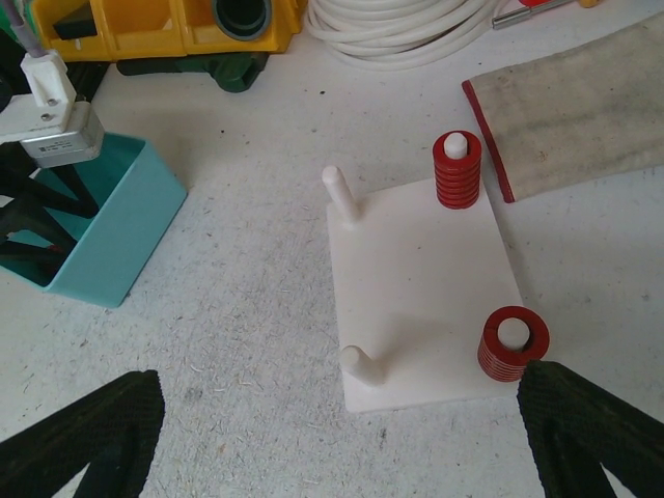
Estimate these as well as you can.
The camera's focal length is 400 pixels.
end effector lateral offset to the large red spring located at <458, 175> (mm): right by 78
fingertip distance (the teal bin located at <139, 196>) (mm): 301
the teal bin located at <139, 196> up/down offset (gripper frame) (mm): down by 42
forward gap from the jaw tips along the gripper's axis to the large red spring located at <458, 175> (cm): 18
